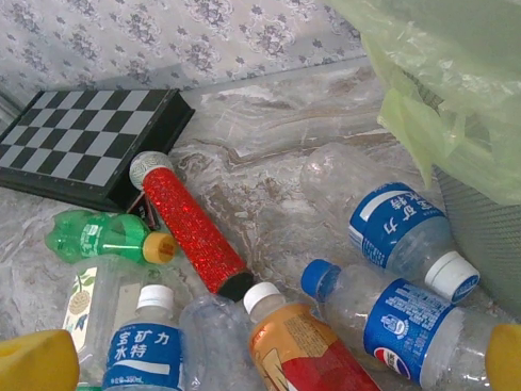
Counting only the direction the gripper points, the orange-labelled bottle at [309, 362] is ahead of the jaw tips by 0.12 meters.
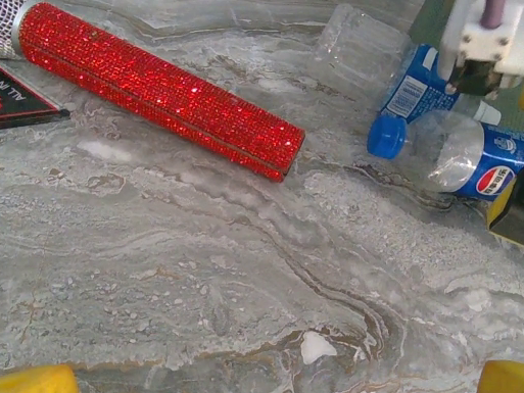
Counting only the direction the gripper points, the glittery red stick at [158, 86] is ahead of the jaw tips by 0.19 meters.
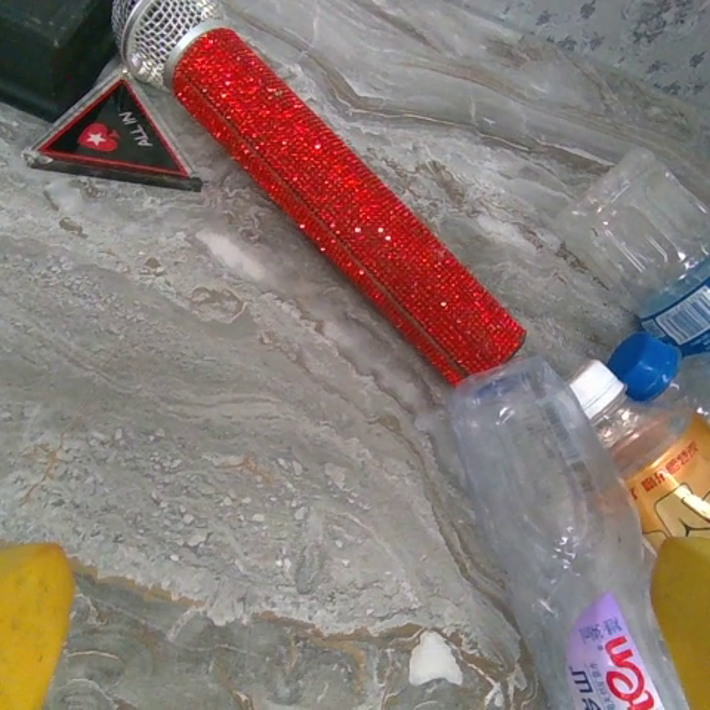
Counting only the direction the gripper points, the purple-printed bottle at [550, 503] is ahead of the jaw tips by 0.09 meters.
